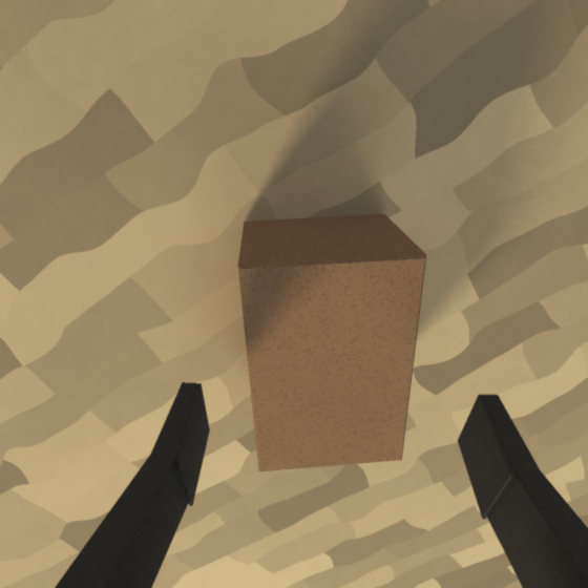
How far is the spot at (120, 193) to the box at pixel (330, 337)? approx. 3.7 in
Depth to the box at pixel (330, 337), please. approx. 5.1 in
What distance is there between the spot at (372, 310) and the spot at (169, 554)? approx. 8.7 in
I want the depth gap: how far behind the spot at (194, 3) is the spot at (360, 573)? approx. 5.7 in
Between the spot at (501, 165) and the spot at (169, 554), what's closest to the camera? the spot at (501, 165)
